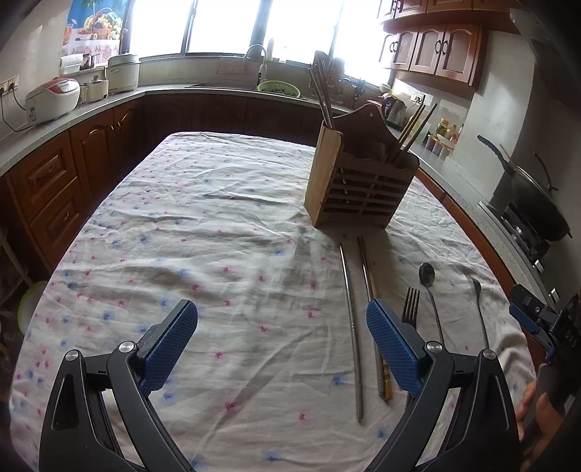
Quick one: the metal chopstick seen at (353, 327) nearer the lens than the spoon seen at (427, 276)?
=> yes
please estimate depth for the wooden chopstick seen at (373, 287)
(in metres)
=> Looks like 0.250 metres.
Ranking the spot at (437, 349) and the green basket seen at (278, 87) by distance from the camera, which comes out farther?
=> The green basket seen at (278, 87), it's more distant.
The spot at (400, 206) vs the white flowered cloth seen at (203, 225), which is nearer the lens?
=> The white flowered cloth seen at (203, 225) is closer.
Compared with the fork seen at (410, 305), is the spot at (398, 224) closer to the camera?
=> no
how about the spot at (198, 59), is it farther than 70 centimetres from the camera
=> yes
